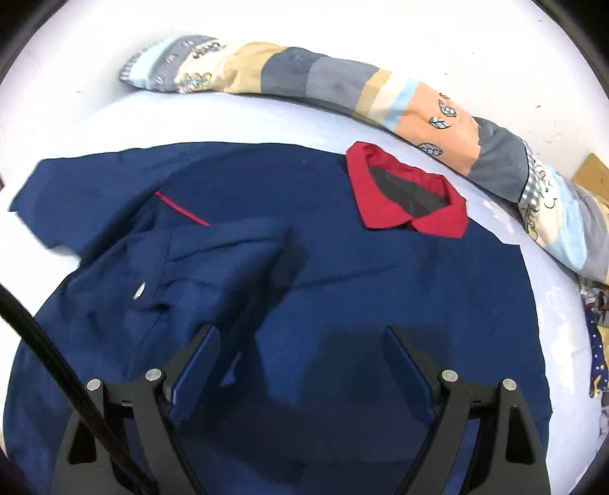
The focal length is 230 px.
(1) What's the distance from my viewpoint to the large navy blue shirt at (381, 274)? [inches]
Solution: 7.6 in
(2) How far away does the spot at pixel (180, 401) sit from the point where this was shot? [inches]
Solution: 2.5 in
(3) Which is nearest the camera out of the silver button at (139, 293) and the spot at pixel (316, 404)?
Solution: the spot at pixel (316, 404)
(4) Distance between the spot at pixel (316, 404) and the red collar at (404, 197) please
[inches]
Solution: 9.6 in
